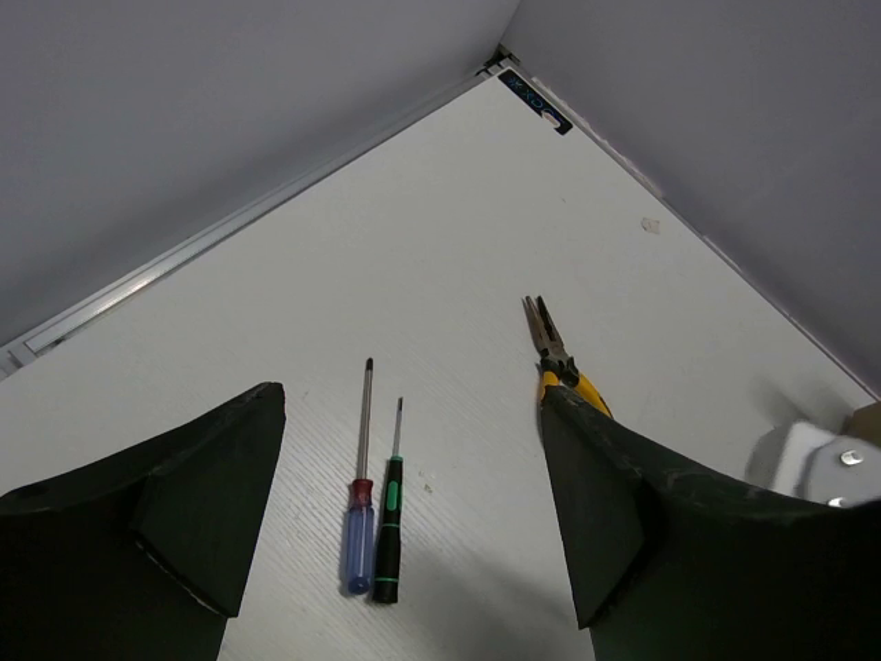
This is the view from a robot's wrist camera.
1. If this photo were flipped top to bottom, would the blue screwdriver seen at (x=359, y=526) appear to the right or left of the pliers seen at (x=558, y=365)?
left
2. If the blue screwdriver seen at (x=359, y=526) were nudged slightly to the right from the camera's view, would the blue screwdriver seen at (x=359, y=526) and the pliers seen at (x=558, y=365) end up further apart or closer together?
closer together
